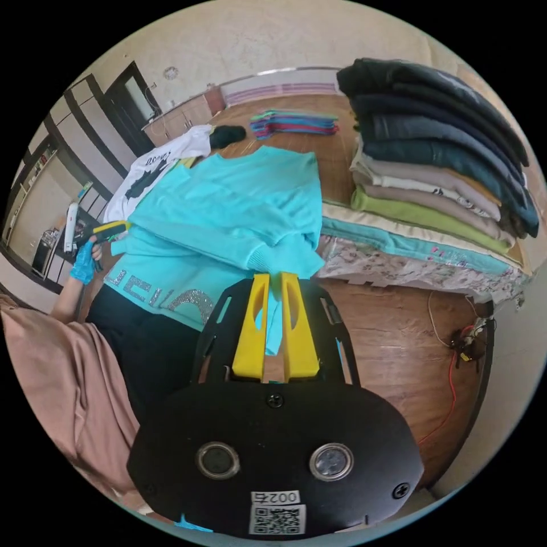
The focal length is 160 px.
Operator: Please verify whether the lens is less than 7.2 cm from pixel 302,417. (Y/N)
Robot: Y
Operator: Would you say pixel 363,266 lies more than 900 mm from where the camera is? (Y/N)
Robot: N
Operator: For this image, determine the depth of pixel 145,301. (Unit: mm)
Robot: Estimated at 313 mm.
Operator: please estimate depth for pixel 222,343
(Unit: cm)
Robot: 6.8 cm.
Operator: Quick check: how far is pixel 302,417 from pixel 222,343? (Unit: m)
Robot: Looks like 0.047 m.
